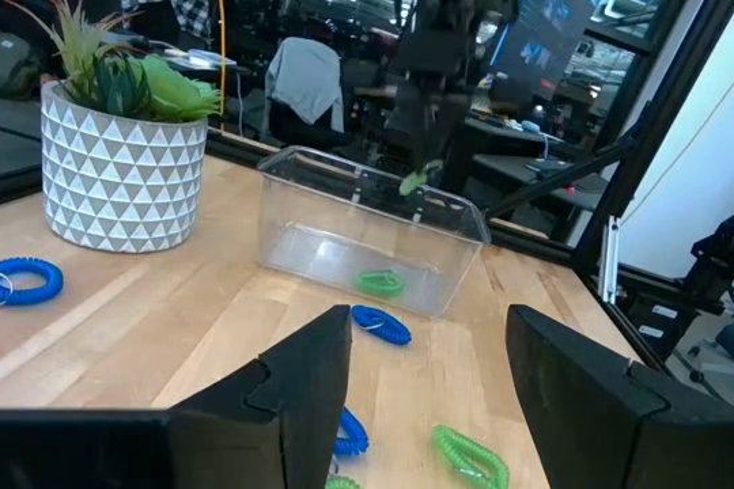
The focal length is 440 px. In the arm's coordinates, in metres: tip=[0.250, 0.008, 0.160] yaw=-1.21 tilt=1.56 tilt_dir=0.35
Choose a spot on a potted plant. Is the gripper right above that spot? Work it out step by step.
Potted plant: pixel (127, 109)
Where the gripper would land: below the image
Offset right in the image ≈ -0.229 m
Offset up in the image ≈ 0.282 m
Image right, in the arm's axes = (cos(yaw), sin(yaw)) = (cos(-1.21), sin(-1.21)) = (0.353, -0.936)
Image up, in the arm's axes = (-sin(yaw), cos(yaw)) = (0.936, 0.353)
Move = offset right × image right + offset up × image up = -0.229 × (0.353, -0.936) + 0.282 × (0.936, 0.353) = (0.183, 0.314) m
Target = tip + move = (0.250, 0.008) + (0.183, 0.314) = (0.433, 0.322) m
Distance to move = √(0.183² + 0.314²) = 0.363 m
Lined up (within 0.02 m)? 0.363 ≥ 0.02, so no
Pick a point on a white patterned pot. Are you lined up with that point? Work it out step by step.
White patterned pot: pixel (121, 163)
Where the gripper would land: below the image
Offset right in the image ≈ -0.224 m
Offset up in the image ≈ 0.271 m
Image right, in the arm's axes = (cos(yaw), sin(yaw)) = (cos(-1.21), sin(-1.21)) = (0.353, -0.936)
Image up, in the arm's axes = (-sin(yaw), cos(yaw)) = (0.936, 0.353)
Move = offset right × image right + offset up × image up = -0.224 × (0.353, -0.936) + 0.271 × (0.936, 0.353) = (0.175, 0.305) m
Target = tip + move = (0.250, 0.008) + (0.175, 0.305) = (0.425, 0.313) m
Distance to move = √(0.175² + 0.305²) = 0.352 m
Lined up (within 0.02 m)? 0.352 ≥ 0.02, so no
